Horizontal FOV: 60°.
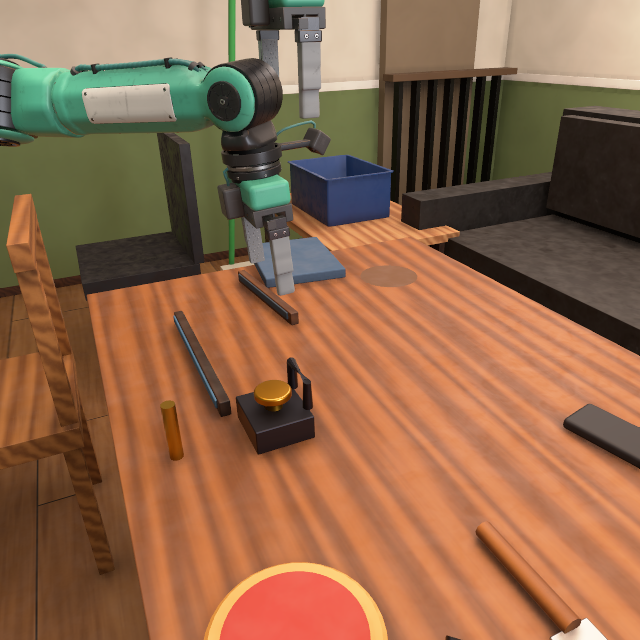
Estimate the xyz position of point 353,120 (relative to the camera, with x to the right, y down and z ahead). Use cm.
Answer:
(22.3, -132.7, 369.0)

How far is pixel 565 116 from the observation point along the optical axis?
2240 millimetres

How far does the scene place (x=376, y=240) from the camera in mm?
2157

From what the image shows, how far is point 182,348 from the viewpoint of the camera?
1.073 metres

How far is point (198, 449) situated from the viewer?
80.7 cm

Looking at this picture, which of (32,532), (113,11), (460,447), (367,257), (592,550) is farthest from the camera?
(113,11)

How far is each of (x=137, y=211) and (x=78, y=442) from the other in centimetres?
229.8

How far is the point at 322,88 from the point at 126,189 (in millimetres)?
1371

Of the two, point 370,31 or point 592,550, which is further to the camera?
point 370,31

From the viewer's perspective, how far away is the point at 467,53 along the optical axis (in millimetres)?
3741

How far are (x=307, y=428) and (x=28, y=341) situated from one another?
2410 mm

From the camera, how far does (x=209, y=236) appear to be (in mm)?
3606

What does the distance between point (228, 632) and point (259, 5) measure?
632 millimetres

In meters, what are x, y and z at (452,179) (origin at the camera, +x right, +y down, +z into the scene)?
(0.965, -1.024, 4.042)

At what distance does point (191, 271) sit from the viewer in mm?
2201

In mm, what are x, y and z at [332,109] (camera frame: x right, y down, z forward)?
(81, -1366, 3599)

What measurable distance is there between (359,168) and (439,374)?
179.7 cm

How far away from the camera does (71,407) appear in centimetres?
130.7

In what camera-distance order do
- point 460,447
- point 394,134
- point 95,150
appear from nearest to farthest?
point 460,447 < point 95,150 < point 394,134

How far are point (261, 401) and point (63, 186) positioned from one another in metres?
2.842

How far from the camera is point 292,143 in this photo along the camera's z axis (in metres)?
0.664

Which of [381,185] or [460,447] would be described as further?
[381,185]
